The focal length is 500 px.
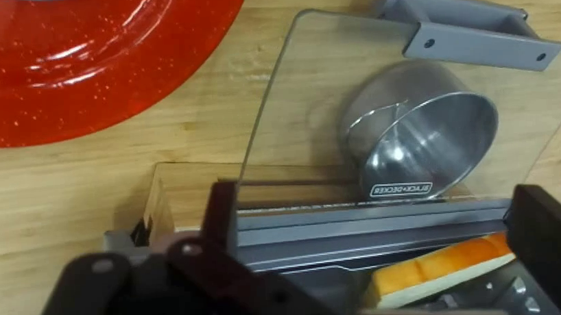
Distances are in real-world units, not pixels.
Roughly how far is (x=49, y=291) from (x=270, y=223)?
0.676 ft

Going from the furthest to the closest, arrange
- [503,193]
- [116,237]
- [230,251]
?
1. [503,193]
2. [116,237]
3. [230,251]

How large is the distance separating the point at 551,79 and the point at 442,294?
0.22 meters

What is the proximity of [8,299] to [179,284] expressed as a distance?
0.37 m

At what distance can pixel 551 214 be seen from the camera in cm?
13.8

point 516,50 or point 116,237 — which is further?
point 116,237

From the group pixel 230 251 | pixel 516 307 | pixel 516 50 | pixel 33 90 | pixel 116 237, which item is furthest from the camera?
pixel 516 307

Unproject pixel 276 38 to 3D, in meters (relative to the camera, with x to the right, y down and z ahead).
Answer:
(-0.003, -0.079, 0.331)

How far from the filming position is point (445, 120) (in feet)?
1.30

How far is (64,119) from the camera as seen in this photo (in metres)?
0.29

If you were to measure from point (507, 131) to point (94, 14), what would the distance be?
40.3 centimetres

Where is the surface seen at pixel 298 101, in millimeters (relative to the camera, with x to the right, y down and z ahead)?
(14, -42, 373)

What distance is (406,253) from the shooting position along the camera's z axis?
0.41 metres

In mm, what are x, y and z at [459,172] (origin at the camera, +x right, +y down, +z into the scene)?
(151, 13, 425)

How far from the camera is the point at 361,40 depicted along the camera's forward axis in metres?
0.35

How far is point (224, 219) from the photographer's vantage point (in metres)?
0.13

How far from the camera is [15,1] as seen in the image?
0.830 feet

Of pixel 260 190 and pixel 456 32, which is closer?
pixel 456 32

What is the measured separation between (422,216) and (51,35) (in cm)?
31.1

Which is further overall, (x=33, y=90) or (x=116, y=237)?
(x=116, y=237)

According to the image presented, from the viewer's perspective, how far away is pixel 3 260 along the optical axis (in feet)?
1.25

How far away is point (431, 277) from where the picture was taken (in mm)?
401

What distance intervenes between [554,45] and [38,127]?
338mm
